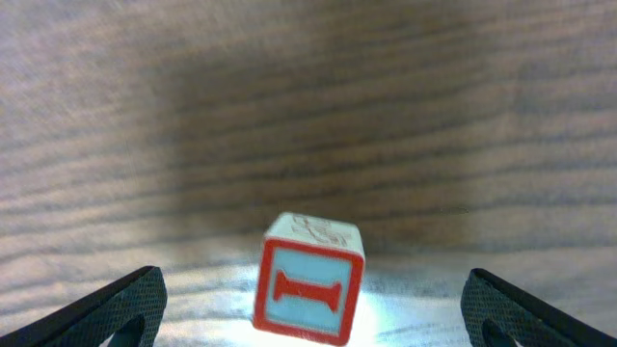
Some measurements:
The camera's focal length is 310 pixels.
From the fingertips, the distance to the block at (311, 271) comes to 0.010 m.
